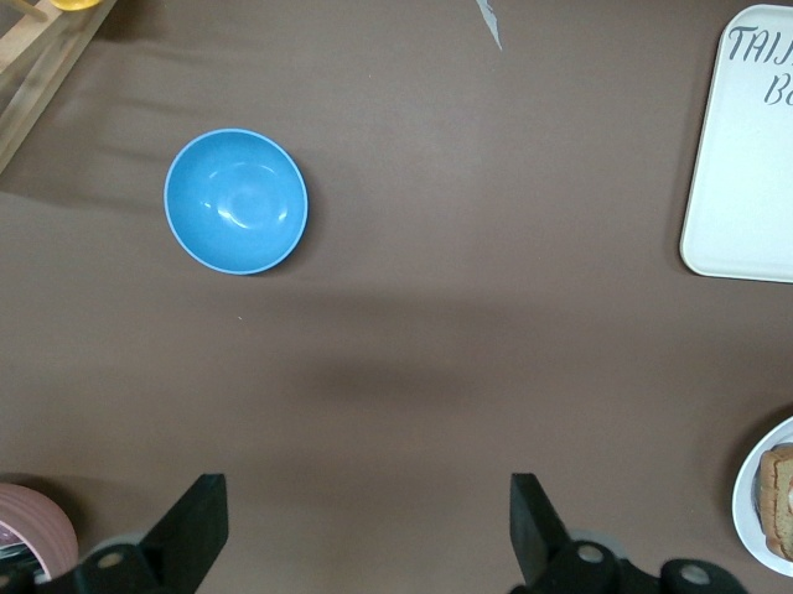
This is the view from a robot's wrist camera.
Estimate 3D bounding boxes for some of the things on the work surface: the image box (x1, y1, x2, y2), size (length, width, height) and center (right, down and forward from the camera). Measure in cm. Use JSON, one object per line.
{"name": "blue bowl", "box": [164, 129, 309, 275], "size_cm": [13.5, 12.9, 4.5], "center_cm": [-15.5, -9.3, 48.2]}

